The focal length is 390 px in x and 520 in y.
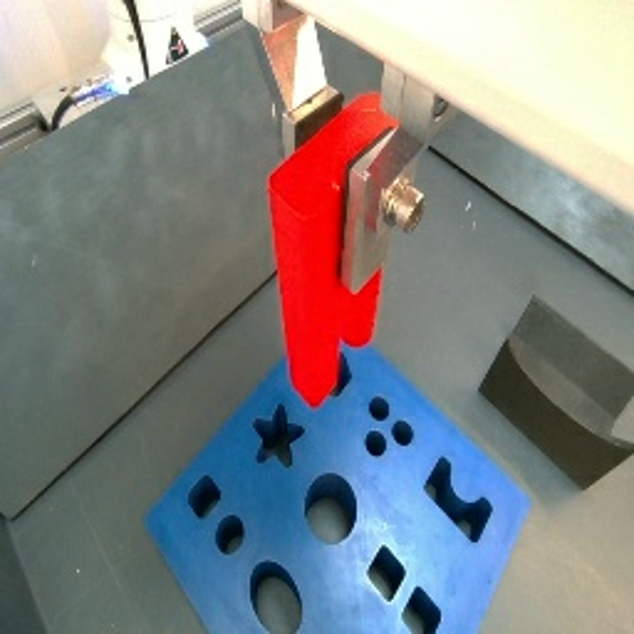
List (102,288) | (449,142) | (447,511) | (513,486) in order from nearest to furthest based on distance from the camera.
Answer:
(513,486) < (447,511) < (102,288) < (449,142)

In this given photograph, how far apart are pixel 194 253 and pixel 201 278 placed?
0.073ft

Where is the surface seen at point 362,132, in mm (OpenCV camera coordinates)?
(19, -49, 135)

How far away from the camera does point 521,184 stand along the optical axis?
1.813ft

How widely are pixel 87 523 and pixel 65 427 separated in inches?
2.85

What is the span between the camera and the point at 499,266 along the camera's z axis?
1.668ft

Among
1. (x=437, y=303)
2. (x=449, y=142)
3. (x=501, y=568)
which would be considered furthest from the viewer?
(x=449, y=142)

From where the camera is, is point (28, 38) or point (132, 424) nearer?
point (132, 424)

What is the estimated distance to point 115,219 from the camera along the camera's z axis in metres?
0.39

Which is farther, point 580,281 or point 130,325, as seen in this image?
point 580,281

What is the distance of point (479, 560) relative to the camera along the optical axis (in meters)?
0.30

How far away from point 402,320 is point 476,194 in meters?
0.23

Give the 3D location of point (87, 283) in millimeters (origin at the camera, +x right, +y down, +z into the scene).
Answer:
(-216, -27, 376)

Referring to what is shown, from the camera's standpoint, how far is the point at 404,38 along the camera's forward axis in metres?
0.08

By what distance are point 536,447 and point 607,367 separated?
4.01 inches

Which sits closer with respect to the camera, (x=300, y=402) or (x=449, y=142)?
(x=300, y=402)

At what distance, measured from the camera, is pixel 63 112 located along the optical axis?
47.9 centimetres

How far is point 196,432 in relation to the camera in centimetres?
39.9

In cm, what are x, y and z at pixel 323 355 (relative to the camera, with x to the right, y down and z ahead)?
(0.6, 1.2, 17.3)

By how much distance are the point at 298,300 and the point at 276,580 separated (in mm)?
258

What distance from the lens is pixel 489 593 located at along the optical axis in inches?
11.41

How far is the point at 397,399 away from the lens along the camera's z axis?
36.3 cm

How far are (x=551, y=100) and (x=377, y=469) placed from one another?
0.30m
